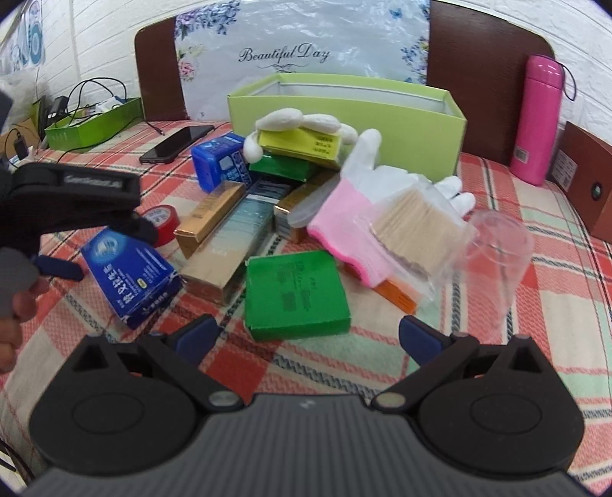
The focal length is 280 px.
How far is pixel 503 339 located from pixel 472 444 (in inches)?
6.82

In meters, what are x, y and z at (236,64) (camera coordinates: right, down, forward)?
(-0.129, -0.339, 0.438)

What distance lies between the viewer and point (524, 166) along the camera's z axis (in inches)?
12.42

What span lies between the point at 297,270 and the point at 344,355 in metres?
0.065

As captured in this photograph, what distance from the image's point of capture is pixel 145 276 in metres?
0.183

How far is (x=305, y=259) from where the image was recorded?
0.661 feet

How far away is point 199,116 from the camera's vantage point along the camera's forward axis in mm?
543

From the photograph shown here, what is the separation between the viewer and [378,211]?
0.205m

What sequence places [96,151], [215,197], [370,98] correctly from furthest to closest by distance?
[96,151], [370,98], [215,197]

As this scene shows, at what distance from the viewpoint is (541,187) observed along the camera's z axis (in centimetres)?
30.9

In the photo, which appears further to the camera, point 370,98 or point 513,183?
point 370,98

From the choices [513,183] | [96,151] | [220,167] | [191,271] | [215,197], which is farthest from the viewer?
[96,151]

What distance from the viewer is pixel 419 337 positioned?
0.343 feet

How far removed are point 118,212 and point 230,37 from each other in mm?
444

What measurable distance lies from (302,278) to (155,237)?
115mm

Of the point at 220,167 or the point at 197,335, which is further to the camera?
the point at 220,167

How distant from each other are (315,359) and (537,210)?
326mm

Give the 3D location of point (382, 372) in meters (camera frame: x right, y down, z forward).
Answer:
(0.046, 0.076, 0.156)

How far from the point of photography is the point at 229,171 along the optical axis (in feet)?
0.904

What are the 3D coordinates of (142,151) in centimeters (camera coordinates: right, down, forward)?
(-28.6, -16.7, 41.9)

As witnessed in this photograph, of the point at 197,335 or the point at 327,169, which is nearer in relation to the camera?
the point at 197,335

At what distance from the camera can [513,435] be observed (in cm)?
3.6

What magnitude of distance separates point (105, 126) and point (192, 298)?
59.4 cm
